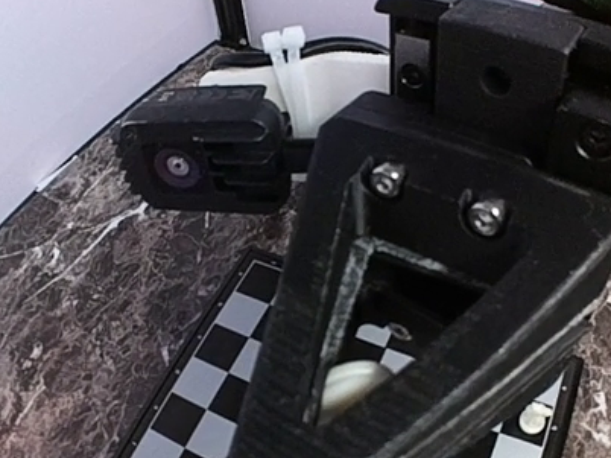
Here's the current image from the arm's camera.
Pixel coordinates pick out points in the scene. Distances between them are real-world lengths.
Query: I'm wondering how far pixel [28, 407] is from pixel [35, 172]. Tell me briefly.
Result: The distance is about 11.7 inches.
Query: I'm wondering how far pixel [56, 443] is from pixel [245, 69]. Tell me briefly.
Result: The distance is about 13.5 inches.
Query: I'm wondering how far pixel [421, 254] is from pixel [186, 273]. Tell me briefly.
Result: The distance is about 14.6 inches.
Query: Checking: how far is pixel [35, 172] from my camera right now? Tell me briefly.
Result: 22.3 inches or so.
Query: what is distance of pixel [56, 443] to the camera
Tell me briefly.
Result: It's roughly 14.0 inches from the lens.
Query: Pixel [421, 254] — depth? Tell me briefly.
Result: Maybe 4.0 inches.
